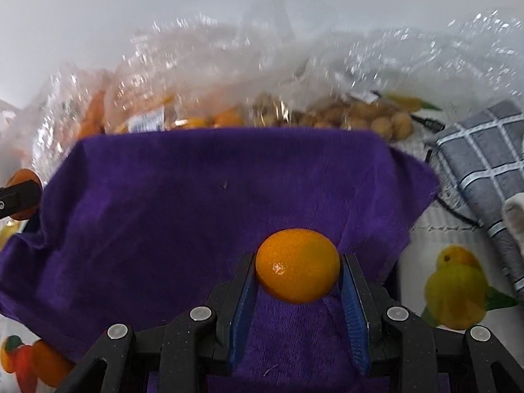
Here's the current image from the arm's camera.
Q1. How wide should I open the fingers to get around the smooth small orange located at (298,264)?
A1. about 3.3 centimetres

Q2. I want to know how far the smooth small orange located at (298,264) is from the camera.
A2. about 10.2 centimetres

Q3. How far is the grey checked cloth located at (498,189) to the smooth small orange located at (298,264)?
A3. about 16.7 centimetres

